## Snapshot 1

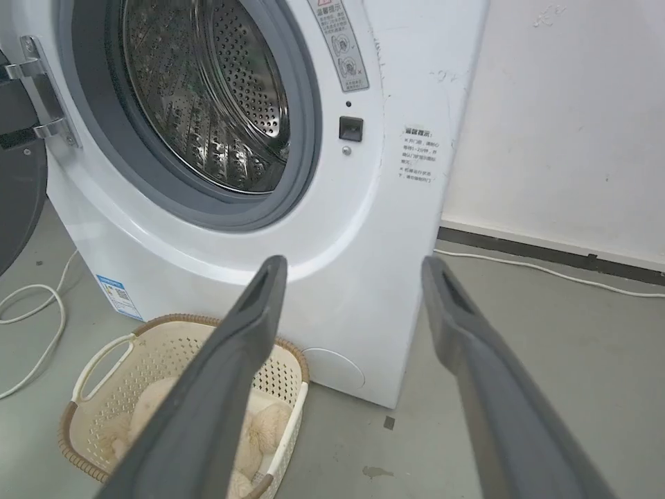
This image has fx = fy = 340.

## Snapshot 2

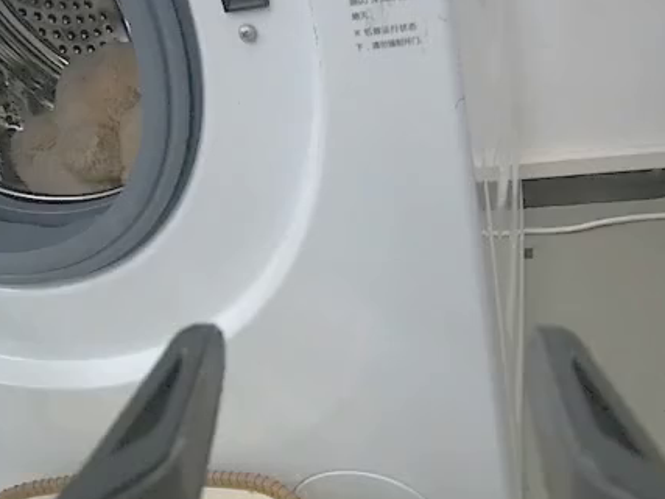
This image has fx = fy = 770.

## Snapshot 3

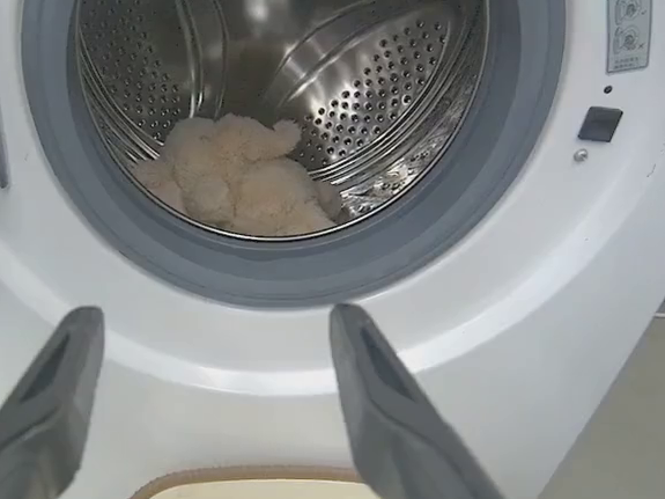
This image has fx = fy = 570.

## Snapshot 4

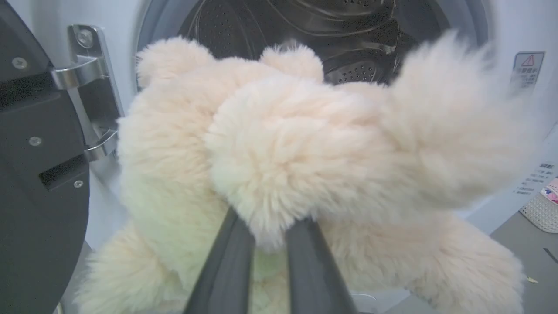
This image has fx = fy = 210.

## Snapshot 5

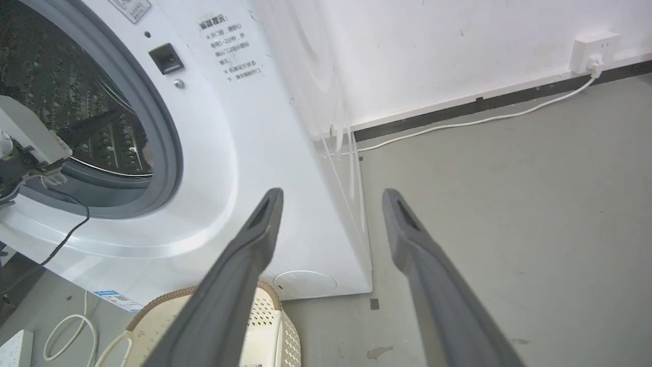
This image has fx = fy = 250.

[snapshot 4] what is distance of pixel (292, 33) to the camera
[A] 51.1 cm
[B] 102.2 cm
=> A
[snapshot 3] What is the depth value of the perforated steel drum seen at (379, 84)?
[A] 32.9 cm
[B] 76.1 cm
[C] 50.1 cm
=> B
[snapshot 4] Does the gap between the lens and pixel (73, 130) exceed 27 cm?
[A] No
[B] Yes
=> A
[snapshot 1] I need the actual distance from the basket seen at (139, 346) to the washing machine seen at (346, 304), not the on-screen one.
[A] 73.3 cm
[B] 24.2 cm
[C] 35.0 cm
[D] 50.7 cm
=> C
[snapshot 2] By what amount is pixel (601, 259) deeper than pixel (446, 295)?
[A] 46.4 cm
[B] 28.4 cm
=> A
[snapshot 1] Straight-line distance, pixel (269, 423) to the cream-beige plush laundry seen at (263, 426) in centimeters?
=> 1.0 cm.
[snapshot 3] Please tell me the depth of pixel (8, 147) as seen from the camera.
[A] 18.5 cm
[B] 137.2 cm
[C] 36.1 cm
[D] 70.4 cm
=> C
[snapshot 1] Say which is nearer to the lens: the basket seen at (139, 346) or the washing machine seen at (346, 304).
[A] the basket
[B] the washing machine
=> B
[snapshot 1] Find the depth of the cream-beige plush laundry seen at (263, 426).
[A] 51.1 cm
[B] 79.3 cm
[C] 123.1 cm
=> A
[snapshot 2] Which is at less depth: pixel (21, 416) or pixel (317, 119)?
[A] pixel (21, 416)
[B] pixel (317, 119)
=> B
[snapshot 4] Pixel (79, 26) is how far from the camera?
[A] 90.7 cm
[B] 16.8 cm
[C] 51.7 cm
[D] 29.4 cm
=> B
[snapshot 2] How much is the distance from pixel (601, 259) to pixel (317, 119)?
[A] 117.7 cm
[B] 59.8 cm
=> B
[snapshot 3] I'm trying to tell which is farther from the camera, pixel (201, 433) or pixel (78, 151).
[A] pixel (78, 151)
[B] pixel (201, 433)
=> B
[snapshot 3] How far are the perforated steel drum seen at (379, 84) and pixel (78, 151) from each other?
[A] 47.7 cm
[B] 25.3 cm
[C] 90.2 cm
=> A
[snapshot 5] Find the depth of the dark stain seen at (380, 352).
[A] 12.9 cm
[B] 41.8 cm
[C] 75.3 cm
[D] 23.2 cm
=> B
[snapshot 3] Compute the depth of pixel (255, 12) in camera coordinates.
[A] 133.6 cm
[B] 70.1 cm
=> B
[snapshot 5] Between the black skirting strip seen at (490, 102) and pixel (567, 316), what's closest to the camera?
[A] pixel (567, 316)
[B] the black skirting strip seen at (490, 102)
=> A
